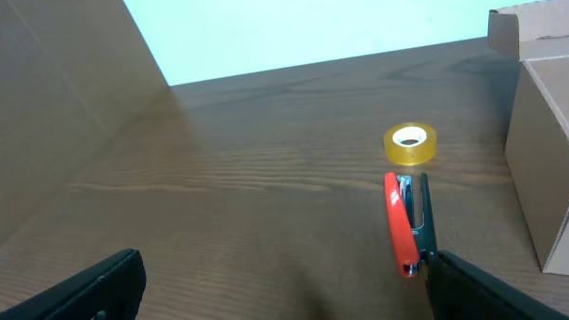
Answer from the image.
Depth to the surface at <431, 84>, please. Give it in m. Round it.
I'd estimate 0.44 metres.

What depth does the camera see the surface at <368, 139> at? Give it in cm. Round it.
It's 38 centimetres away.

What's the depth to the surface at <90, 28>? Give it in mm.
That's 563 millimetres.

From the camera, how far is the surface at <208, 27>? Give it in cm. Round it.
63 centimetres or so.

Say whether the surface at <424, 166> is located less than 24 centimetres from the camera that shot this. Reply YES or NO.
NO

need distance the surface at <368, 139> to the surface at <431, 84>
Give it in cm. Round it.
It's about 15 centimetres.

